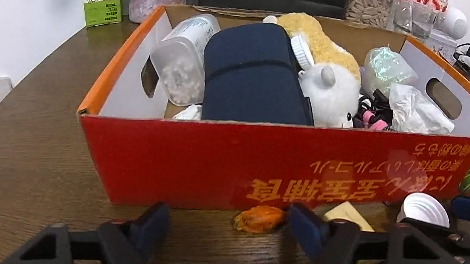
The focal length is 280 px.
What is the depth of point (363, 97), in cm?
23.7
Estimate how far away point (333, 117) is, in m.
0.193
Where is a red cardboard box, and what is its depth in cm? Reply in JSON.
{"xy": [195, 161], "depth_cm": 13.9}
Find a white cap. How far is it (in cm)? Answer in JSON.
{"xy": [421, 209], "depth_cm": 15.6}
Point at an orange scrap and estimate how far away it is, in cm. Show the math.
Pixel: (259, 218)
Edges: (257, 205), (261, 233)
Size in the image = √((261 − 257)² + (233 − 205)²) = 28 px
Actual size ≈ 1.7 cm
Distance = focal length × actual size ÷ size in the image = 280 × 1.7 ÷ 28 = 17.0 cm
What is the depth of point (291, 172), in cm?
14.5
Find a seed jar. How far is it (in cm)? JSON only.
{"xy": [368, 3], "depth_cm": 43.0}
